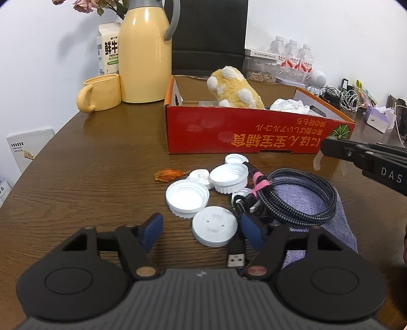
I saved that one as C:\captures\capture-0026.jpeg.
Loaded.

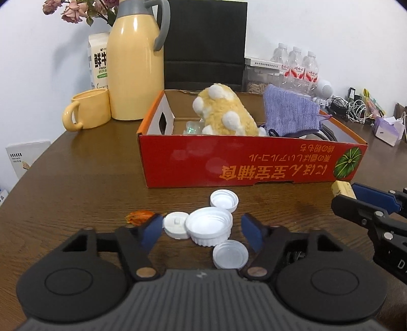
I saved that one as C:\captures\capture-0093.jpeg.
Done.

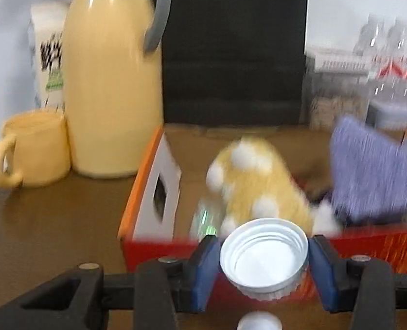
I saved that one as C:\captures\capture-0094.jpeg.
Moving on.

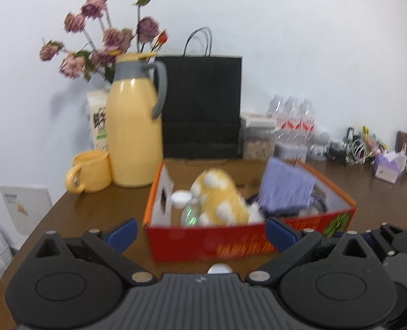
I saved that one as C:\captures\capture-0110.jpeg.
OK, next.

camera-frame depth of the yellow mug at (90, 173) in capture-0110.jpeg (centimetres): 41.2
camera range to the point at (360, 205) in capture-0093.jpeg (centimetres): 11.0
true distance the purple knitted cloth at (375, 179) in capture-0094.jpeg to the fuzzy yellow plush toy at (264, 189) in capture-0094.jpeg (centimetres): 11.2
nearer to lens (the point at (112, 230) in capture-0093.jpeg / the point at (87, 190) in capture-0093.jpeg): point at (112, 230) in capture-0093.jpeg
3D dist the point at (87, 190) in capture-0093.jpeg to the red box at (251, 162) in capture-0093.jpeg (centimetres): 20.9
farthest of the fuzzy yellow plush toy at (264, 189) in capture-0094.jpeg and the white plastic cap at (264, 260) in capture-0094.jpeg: fuzzy yellow plush toy
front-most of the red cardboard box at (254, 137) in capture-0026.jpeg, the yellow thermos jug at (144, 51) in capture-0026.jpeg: red cardboard box
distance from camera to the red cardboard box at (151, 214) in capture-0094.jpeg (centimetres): 30.5
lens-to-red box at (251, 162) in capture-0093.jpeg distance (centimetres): 21.0
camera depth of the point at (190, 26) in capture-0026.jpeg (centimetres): 45.1
